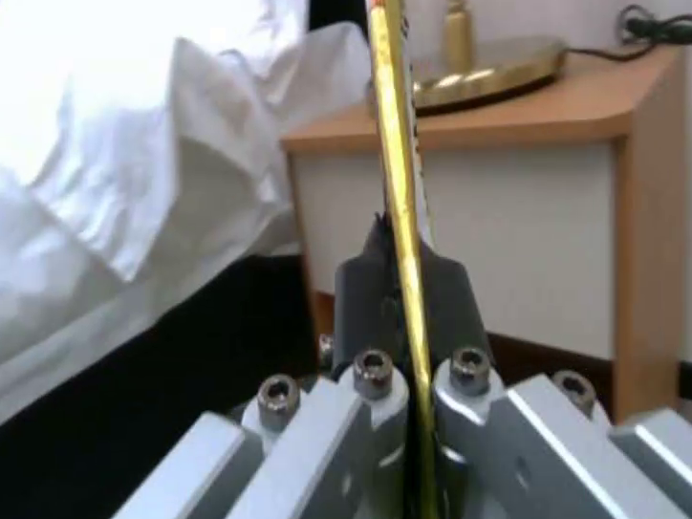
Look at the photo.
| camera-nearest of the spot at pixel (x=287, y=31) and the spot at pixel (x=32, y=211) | The spot at pixel (x=32, y=211). |
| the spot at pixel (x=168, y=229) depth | 47.6 cm. |
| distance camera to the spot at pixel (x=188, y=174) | 45.8 cm. |
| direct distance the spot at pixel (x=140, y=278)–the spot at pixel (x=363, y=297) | 41.8 cm. |
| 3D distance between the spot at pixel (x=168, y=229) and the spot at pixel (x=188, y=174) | 5.2 cm. |
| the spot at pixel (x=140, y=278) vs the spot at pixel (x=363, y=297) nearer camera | The spot at pixel (x=363, y=297). |
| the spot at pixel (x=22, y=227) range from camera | 41.7 cm. |
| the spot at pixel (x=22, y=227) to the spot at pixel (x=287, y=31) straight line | 42.0 cm. |
